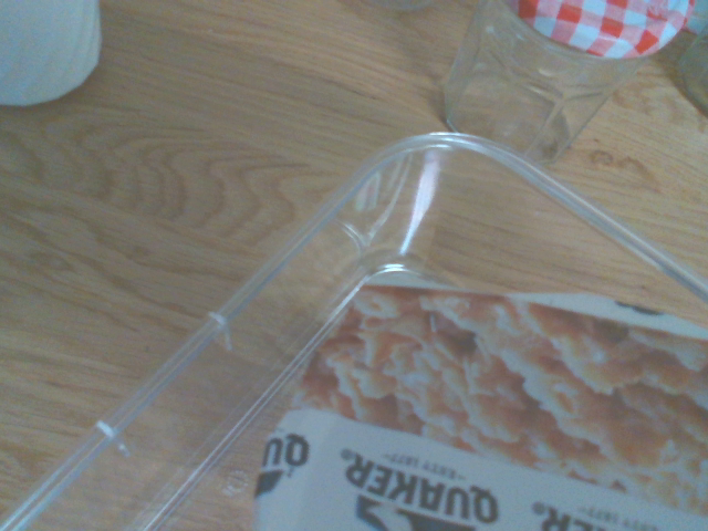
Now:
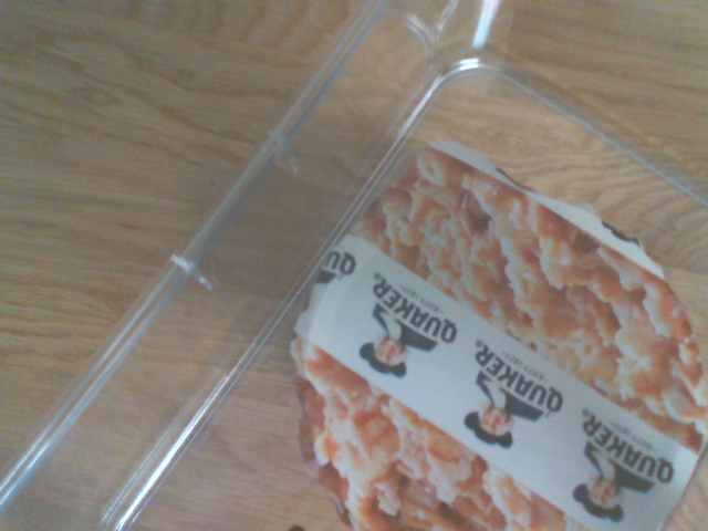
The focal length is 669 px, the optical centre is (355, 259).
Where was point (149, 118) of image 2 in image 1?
[99, 286]
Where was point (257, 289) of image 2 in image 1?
[174, 457]
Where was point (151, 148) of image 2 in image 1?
[94, 313]
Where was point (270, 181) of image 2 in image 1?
[203, 353]
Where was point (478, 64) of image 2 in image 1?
[401, 268]
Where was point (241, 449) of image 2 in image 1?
out of view
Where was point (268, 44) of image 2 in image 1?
[219, 233]
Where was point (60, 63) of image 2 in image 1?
[24, 229]
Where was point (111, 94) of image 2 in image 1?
[66, 261]
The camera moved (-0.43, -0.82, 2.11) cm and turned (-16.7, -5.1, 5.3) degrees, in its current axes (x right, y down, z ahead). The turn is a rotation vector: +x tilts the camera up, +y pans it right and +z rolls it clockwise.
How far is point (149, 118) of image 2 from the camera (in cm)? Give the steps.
Match in image 1: (99, 286)
Lens distortion: small
Corrected for the turn = (99, 286) rotated by (16.7, 5.1, -5.3) degrees = (154, 111)
Parallax in y = 111 − 118 = -7 px, too small to triangulate
Depth by eye ≈ 24.4 cm
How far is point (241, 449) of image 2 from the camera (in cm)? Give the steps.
Match in image 1: out of view, so can't triangulate
Depth by eye ≈ 22.5 cm
